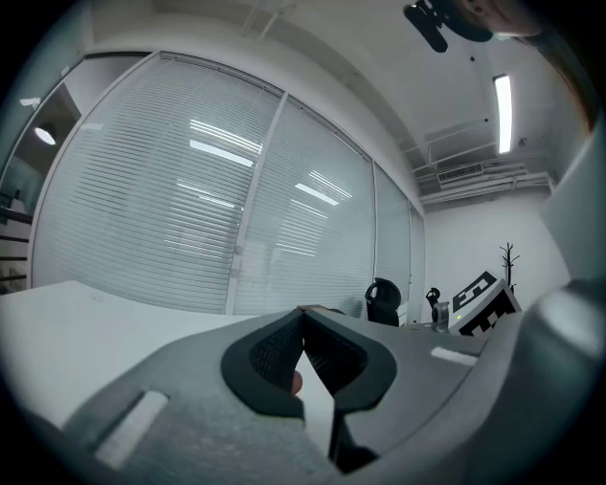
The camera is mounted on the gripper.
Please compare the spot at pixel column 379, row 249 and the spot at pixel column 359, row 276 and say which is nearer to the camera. The spot at pixel column 359, row 276.
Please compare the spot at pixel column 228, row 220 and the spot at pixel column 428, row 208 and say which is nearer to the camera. The spot at pixel column 228, row 220.
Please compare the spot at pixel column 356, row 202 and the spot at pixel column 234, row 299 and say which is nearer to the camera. The spot at pixel column 234, row 299.
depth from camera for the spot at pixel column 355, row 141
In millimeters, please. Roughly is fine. About 1189 millimetres.
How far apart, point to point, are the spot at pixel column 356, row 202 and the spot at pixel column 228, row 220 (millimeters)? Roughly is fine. About 967 millimetres.
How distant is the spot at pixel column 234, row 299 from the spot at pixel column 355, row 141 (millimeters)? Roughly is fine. About 1606 millimetres.
